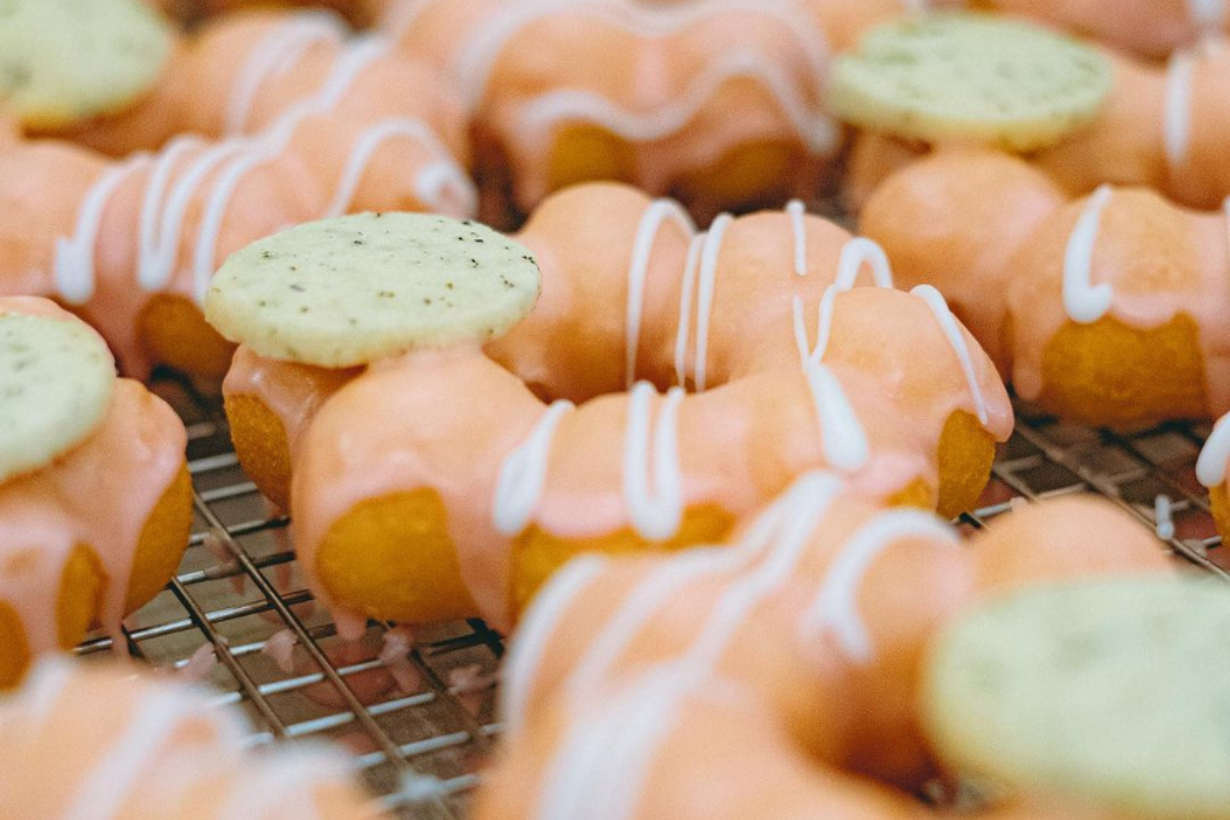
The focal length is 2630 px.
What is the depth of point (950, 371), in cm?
29.5
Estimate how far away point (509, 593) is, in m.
0.286
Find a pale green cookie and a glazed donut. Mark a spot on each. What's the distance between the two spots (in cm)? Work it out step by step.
Pale green cookie: pixel (372, 287), depth ≈ 29.3 cm
Glazed donut: pixel (588, 457), depth ≈ 27.9 cm
Gap across the image ≈ 3.1 cm
Depth gap = 29.3 − 27.9 = 1.4 cm
Straight-line distance = √(gap across the image² + depth gap²) = √(3.1² + 1.4²) = 3.4 cm
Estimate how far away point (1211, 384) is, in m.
0.321
